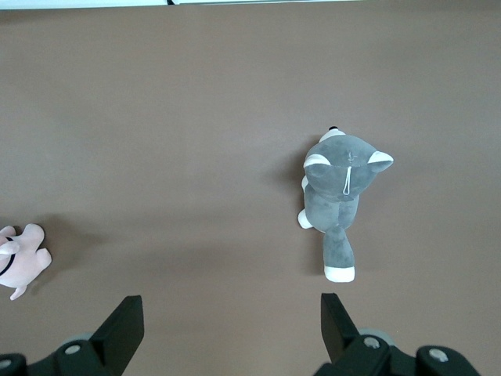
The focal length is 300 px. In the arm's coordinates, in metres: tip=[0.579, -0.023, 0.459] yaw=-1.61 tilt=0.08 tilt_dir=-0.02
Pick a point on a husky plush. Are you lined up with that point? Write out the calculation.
Husky plush: at (341, 166)
Spot straight below the gripper: (245, 209)
Offset right in the image ≈ 0.151 m
Offset up in the image ≈ 0.081 m
Image right, in the arm's axes = (cos(yaw), sin(yaw)) = (cos(-1.61), sin(-1.61)) = (-0.039, -0.999)
Image up, in the arm's axes = (-sin(yaw), cos(yaw)) = (0.999, -0.039)
Move = offset right · image right + offset up · image up = 0.151 · (-0.039, -0.999) + 0.081 · (0.999, -0.039) = (0.075, -0.154) m
New position = tip + move = (0.579, -0.023) + (0.075, -0.154) = (0.654, -0.177) m
Length of the move = √(0.075² + (-0.154)²) = 0.171 m
Lined up (within 0.02 m)? 0.171 ≥ 0.02, so no
